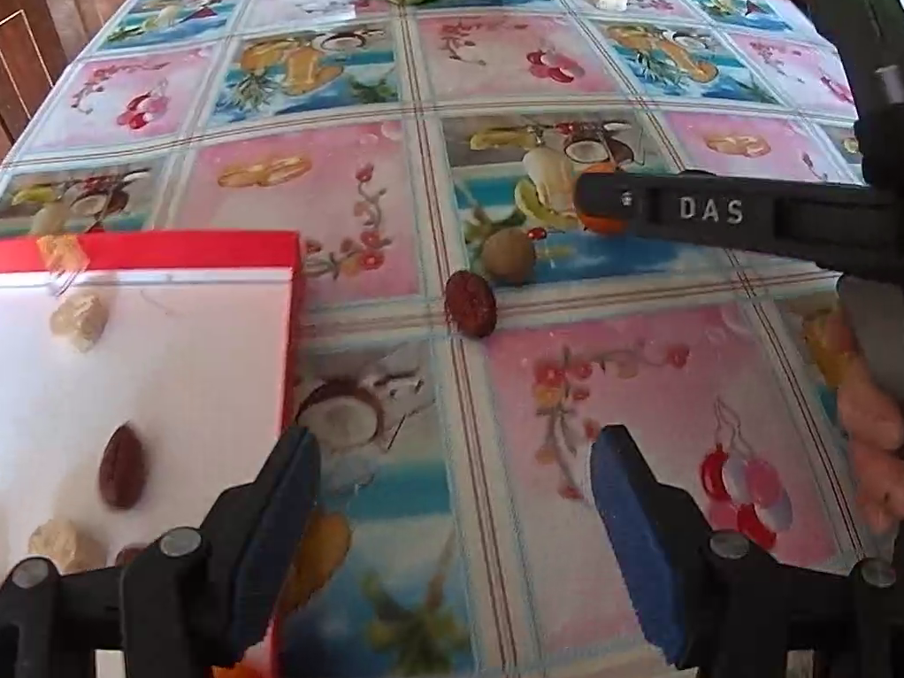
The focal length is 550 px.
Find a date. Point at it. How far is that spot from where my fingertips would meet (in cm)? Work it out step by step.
Where the fingertips would meet: at (451, 442), depth ≈ 13.1 cm
Date: at (470, 304), depth ≈ 21.1 cm
Forward = object depth − fingertip depth = 21.1 − 13.1 = 8.0 cm
Right of the fingertips ≈ 0.7 cm
Down from the fingertips ≈ -3.4 cm
Total distance = √(forward² + right² + down²) = √(8.0² + 0.7² + (-3.4)²) = 8.7 cm
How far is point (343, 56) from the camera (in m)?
0.355
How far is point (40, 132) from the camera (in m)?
0.297
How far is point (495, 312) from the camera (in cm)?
21.3
